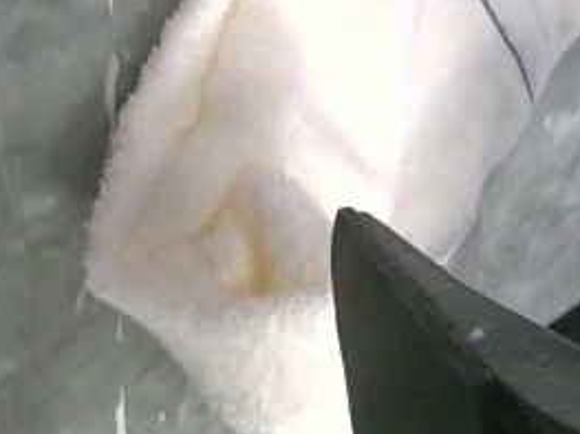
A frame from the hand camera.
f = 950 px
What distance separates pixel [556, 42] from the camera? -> Around 364 mm.
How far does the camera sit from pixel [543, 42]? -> Pixel [543, 42] sits about 355 mm away.
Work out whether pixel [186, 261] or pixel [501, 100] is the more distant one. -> Pixel [501, 100] is the farther one.
